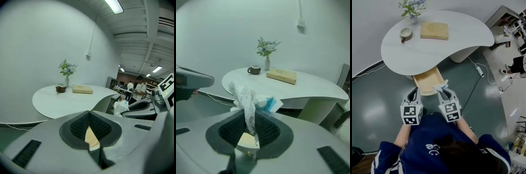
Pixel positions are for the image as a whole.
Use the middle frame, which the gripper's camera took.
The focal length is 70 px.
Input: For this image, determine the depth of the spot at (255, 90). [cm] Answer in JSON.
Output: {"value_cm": 35.7}
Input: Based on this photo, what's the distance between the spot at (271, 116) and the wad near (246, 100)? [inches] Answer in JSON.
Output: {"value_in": 1.7}
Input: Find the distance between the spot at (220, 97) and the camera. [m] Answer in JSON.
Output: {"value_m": 1.122}
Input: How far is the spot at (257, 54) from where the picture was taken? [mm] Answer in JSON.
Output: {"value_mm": 738}
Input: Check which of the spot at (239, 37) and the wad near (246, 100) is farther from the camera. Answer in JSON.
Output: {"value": "spot at (239, 37)"}
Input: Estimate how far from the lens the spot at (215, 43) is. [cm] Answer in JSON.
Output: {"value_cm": 64.2}
